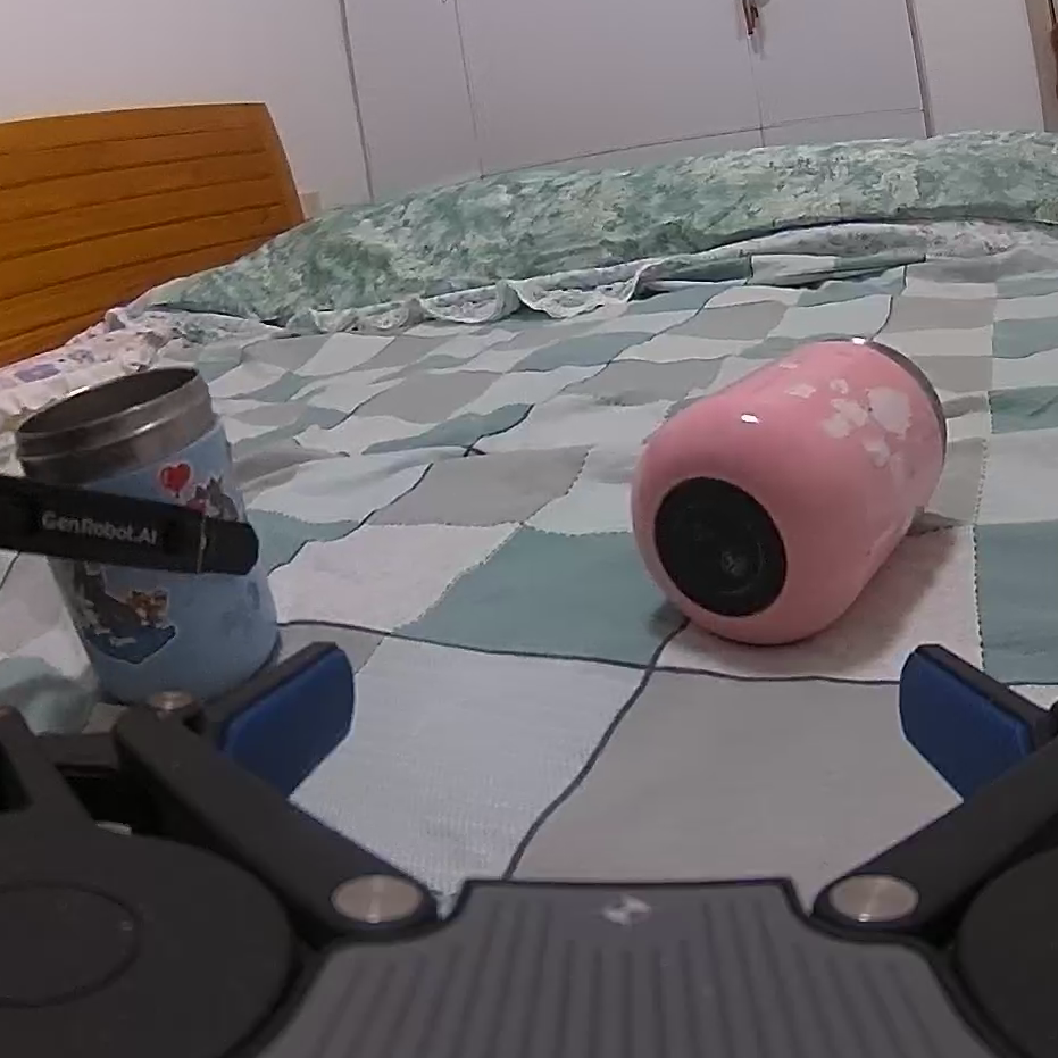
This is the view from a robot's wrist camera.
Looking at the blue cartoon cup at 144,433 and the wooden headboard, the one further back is the wooden headboard.
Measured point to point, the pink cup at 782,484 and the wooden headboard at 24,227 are 184.2 cm apart.
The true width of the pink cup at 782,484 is 7.9 cm.
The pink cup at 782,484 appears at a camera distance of 23.9 cm.
